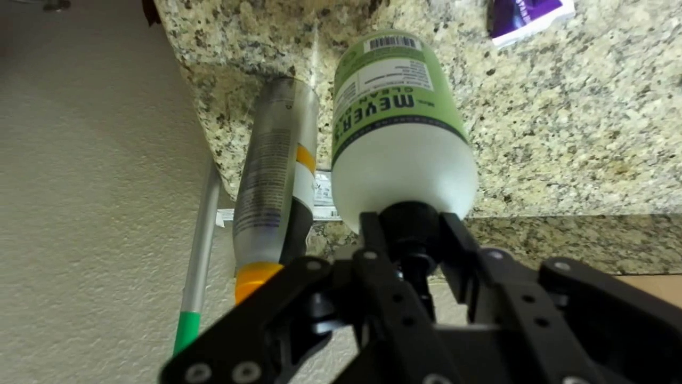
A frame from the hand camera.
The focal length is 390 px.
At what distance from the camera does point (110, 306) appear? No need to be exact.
Approx. 43cm.
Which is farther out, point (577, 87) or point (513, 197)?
Point (513, 197).
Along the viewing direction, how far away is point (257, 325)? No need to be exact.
Approx. 9cm.
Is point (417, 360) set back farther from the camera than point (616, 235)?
No.
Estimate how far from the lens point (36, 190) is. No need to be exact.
Approx. 54cm.
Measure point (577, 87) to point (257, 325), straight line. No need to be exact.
Approx. 34cm.
